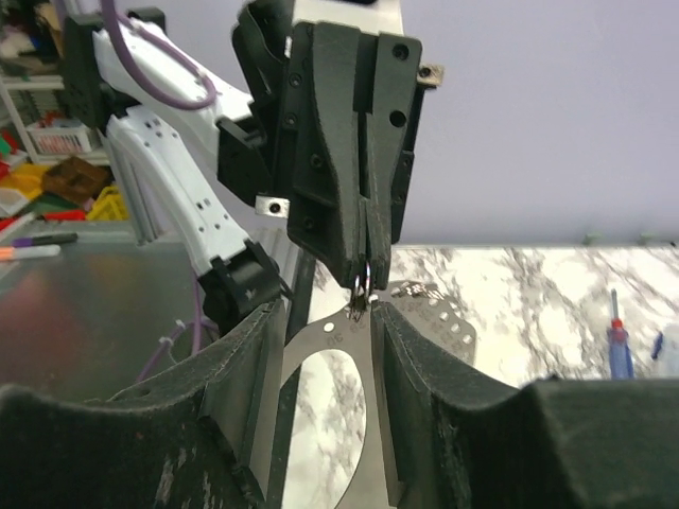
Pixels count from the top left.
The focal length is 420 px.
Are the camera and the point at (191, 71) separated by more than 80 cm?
No

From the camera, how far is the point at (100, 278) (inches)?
Roughly 28 in from the viewpoint.

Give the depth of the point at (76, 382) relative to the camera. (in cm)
Somewhere near 52 cm.

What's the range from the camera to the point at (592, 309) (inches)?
The depth is 24 in.

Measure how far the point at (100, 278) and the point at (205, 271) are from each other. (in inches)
Somewhere around 14 in.

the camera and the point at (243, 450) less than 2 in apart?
No

